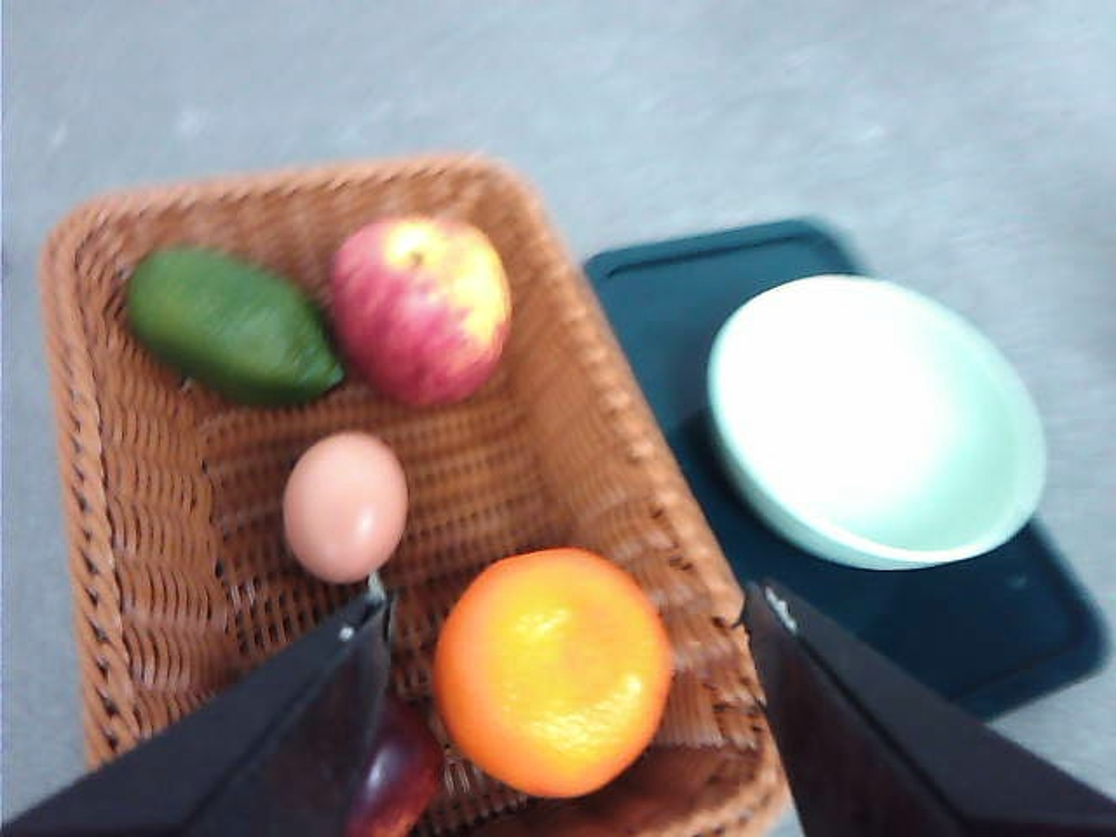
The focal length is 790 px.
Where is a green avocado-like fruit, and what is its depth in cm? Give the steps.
Position in the image: (218, 318)
Opposite edges: (208, 384), (265, 270)
Span in pixels = √((265 − 208)² + (384 − 270)²) = 127 px
True span ≈ 4.9 cm
Depth = focal length × true span / span in pixels = 790 × 4.9 / 127 = 30.5 cm
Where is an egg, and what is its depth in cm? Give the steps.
Position in the image: (346, 487)
Opposite edges: (345, 433), (345, 581)
Span in pixels = 581 − 433 = 148 px
True span ≈ 5.5 cm
Depth = focal length × true span / span in pixels = 790 × 5.5 / 148 = 29.4 cm
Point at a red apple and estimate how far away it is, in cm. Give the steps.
Position in the image: (421, 283)
Opposite edges: (421, 218), (421, 403)
Span in pixels = 403 − 218 = 185 px
True span ≈ 7.5 cm
Depth = focal length × true span / span in pixels = 790 × 7.5 / 185 = 32.0 cm
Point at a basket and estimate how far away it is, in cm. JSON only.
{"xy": [192, 592], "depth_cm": 28.0}
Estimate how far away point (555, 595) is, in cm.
25.9
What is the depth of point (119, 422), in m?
0.282
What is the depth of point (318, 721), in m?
0.095
